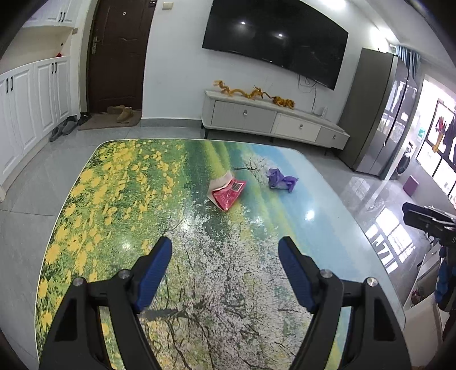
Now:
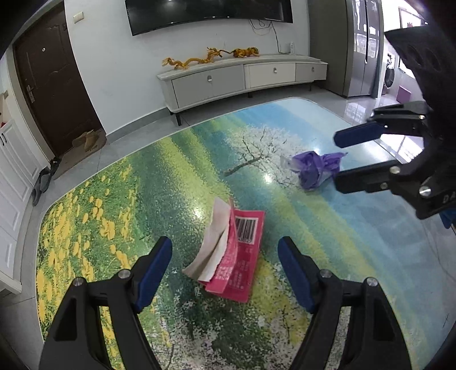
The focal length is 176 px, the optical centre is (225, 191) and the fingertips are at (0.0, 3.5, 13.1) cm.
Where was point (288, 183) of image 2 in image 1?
[263, 183]
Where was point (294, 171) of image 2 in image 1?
[267, 176]
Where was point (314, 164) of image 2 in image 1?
[276, 174]
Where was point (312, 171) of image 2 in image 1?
[274, 177]
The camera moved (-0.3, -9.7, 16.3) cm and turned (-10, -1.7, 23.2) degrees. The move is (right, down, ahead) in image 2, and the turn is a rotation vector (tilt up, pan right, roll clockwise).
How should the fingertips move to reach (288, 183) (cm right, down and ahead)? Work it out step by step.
Same point in image 1: (263, 183)
Lens distortion: small
Without the rotation = (263, 183) rotated by (10, 1.7, -23.2) degrees = (257, 136)
Parallax in y = 136 - 183 = -47 px
Pixels from centre = 136 - 191 = -55 px
Depth = (focal length * move down - pixels from centre * move ahead) / parallax = (176 * (-9.7) - (-55) * 16.3) / (-47) = (-1707.2 - (-896.5)) / (-47) = -810.7 / (-47) = 17.2 cm
Right of the camera ≈ 6.5 cm
Down from the camera ≈ -0.8 cm
From the fingertips = (right, down, depth) - fingertips = (6.5, -0.8, 17.2) - (0.0, 3.5, 13.1) = (6.5, -4.3, 4.1) cm
Between the fingers? no
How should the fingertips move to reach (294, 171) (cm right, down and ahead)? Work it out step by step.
Same point in image 1: (267, 176)
Lens distortion: small
Without the rotation = (267, 176) rotated by (10, 1.7, -23.2) degrees = (258, 127)
Parallax in y = 127 - 171 = -44 px
Pixels from centre = 127 - 191 = -64 px
Depth = (focal length * move down - pixels from centre * move ahead) / parallax = (176 * (-9.7) - (-64) * 16.3) / (-44) = (-1707.2 - (-1043.2)) / (-44) = -664 / (-44) = 15.1 cm
Right of the camera ≈ 6.4 cm
Down from the camera ≈ -1.9 cm
From the fingertips = (right, down, depth) - fingertips = (6.4, -1.9, 15.1) - (0.0, 3.5, 13.1) = (6.4, -5.4, 2.0) cm
Between the fingers? no
